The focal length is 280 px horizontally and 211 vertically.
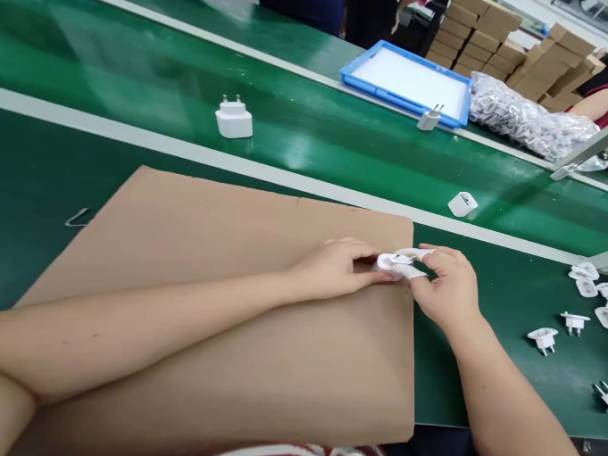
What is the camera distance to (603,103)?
747mm

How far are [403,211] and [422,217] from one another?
0.118ft

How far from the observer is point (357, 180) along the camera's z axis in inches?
21.32

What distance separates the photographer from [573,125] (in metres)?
0.621

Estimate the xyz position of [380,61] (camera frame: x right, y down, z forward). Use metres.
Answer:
(0.228, -0.666, 0.844)

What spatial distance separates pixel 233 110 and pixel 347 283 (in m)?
0.395

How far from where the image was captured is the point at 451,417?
0.888 ft

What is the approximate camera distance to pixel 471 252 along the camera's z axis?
0.422 meters

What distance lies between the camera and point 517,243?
43.7cm

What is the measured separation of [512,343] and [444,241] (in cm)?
22.9

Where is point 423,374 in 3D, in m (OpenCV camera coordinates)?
(0.139, 0.239, 0.303)

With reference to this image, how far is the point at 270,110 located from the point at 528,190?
24.84 inches

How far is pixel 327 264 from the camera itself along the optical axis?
313 millimetres

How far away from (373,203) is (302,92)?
1.316 ft

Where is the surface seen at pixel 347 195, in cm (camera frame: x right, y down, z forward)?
(7.0, -7.0, 46.3)

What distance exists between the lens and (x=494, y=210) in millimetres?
514

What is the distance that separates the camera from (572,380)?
283 millimetres
